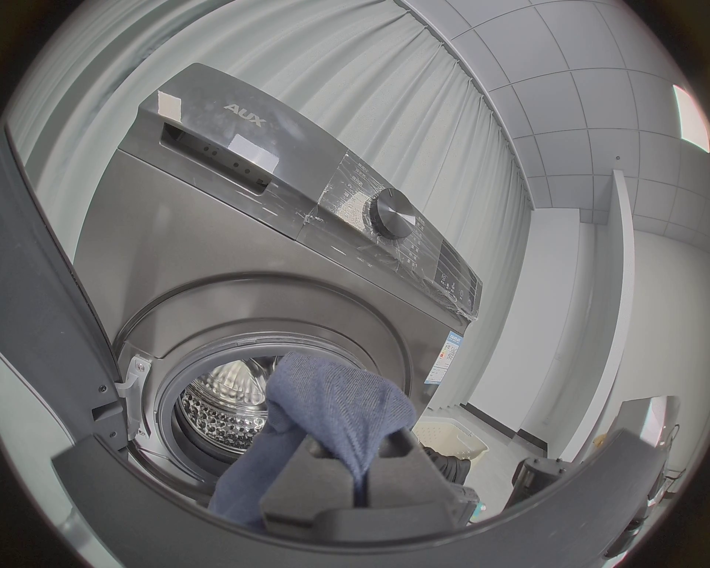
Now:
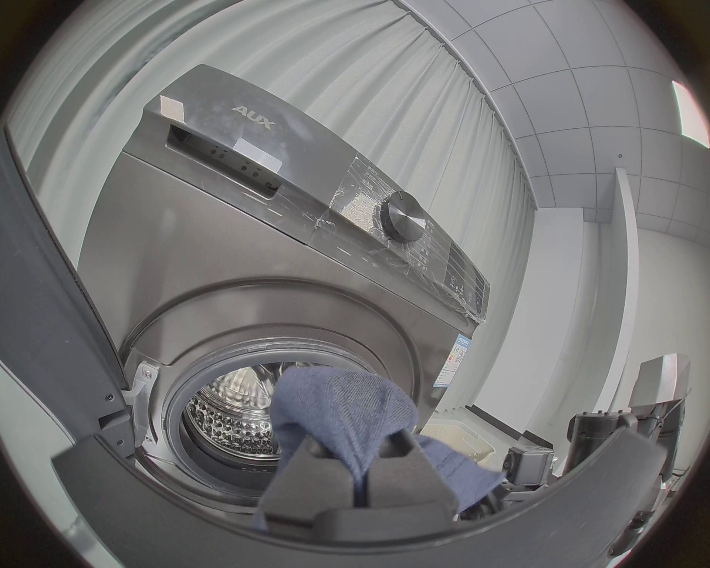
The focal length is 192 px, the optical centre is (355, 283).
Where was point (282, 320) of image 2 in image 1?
[272, 315]
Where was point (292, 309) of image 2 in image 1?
[282, 304]
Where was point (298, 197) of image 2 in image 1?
[288, 193]
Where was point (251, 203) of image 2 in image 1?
[242, 200]
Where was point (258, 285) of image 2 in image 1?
[249, 280]
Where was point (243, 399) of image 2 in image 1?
[237, 396]
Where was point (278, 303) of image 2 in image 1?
[269, 297]
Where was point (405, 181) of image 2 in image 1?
[402, 178]
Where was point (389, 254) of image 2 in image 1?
[378, 250]
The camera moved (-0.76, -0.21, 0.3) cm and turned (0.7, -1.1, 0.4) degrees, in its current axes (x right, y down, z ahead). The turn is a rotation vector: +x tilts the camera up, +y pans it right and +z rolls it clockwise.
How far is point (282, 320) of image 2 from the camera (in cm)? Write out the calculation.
Same point in image 1: (272, 315)
Lens distortion: small
Corrected for the turn = (272, 315) rotated by (-0.7, 1.1, -0.4) degrees = (276, 318)
Shift in x = 276 - 282 = -6 px, too small to triangulate
Estimated depth ≈ 18.6 cm
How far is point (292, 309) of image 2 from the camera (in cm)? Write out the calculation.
Same point in image 1: (282, 304)
Lens distortion: small
Corrected for the turn = (282, 304) rotated by (-0.7, 1.1, -0.4) degrees = (286, 307)
Shift in x = 286 - 292 = -6 px, too small to triangulate
Estimated depth ≈ 18.8 cm
